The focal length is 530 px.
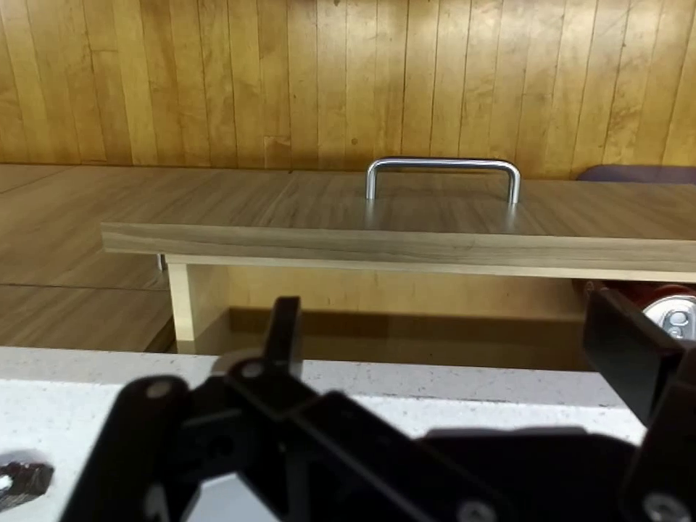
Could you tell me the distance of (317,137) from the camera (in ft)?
3.68

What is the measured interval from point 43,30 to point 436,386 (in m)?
1.20

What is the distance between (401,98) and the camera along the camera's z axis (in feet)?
3.51

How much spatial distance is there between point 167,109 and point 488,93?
2.189 ft

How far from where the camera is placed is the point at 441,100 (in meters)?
1.06

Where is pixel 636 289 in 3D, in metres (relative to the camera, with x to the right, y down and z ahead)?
(0.170, 0.017, 0.315)

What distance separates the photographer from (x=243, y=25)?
3.499 feet

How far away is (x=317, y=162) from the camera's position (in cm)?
114.2

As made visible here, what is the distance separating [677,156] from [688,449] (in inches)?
44.64

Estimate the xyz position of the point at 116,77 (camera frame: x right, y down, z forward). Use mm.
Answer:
(-492, -391, 1127)

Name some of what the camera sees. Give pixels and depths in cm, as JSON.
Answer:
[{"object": "red can", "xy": [681, 320], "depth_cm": 30.3}, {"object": "pulled-out wooden drawer", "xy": [310, 246], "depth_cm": 31.0}]

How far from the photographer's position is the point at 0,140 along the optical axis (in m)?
1.20

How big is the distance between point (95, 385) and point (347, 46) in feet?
2.97

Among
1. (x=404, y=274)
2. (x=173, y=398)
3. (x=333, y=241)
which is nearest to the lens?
(x=173, y=398)

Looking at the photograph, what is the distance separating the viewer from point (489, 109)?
1048 mm

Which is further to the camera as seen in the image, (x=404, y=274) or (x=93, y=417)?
(x=404, y=274)

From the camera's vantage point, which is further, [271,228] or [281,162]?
[281,162]

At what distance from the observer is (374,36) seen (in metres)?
1.04
